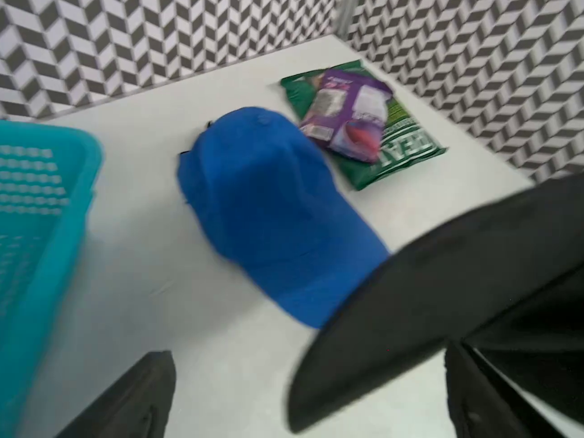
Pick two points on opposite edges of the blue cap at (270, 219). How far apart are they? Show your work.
Real size ≈ 16.6 cm
Endpoints: (230, 262), (325, 162)
Apparent size = √((325 − 230)² + (262 − 162)²) = 138 px
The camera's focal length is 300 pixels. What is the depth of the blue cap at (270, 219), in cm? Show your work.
Depth = focal length × real size ÷ apparent size = 300 × 16.6 ÷ 138 = 36.1 cm
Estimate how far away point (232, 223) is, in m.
0.33
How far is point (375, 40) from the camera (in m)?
0.71
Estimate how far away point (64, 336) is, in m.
0.28
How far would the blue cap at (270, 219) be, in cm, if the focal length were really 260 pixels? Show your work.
Depth = focal length × real size ÷ apparent size = 260 × 16.6 ÷ 138 = 31.3 cm
